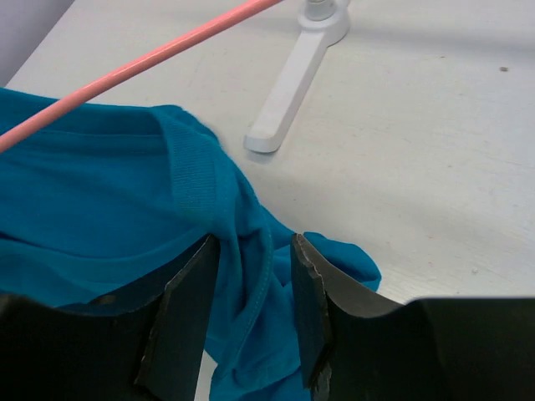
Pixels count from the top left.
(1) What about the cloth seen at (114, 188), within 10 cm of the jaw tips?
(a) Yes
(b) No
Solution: (a)
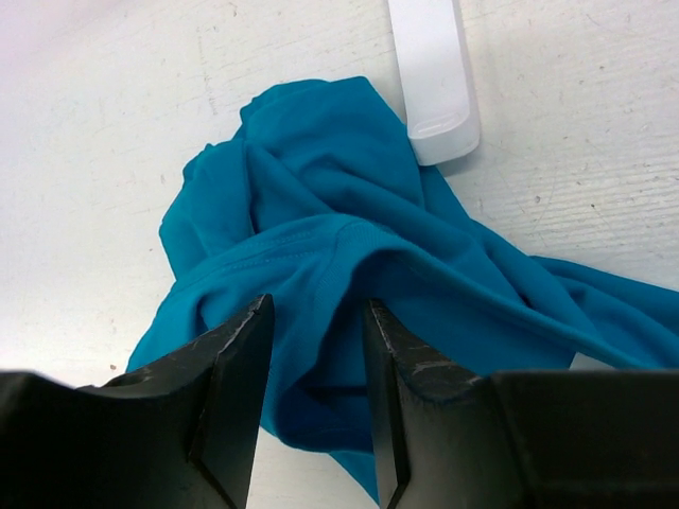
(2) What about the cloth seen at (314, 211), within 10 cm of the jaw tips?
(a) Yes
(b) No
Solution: (a)
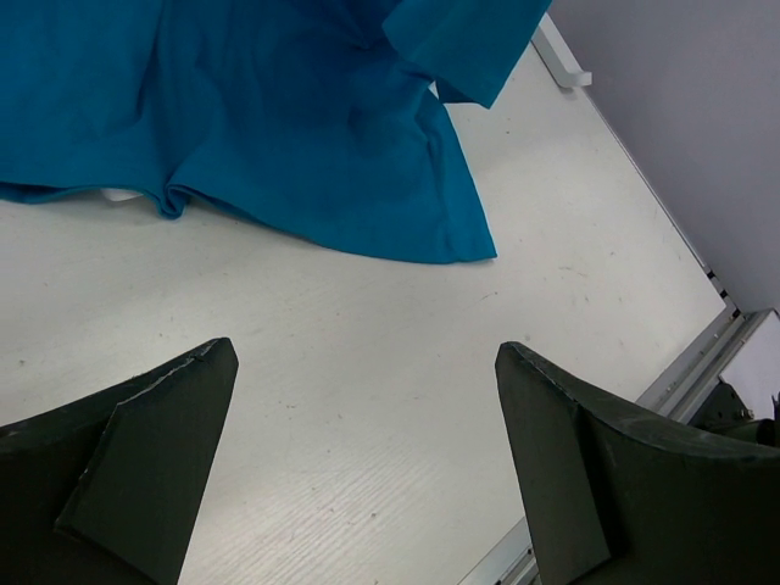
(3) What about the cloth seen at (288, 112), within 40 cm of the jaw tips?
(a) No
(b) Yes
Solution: (b)
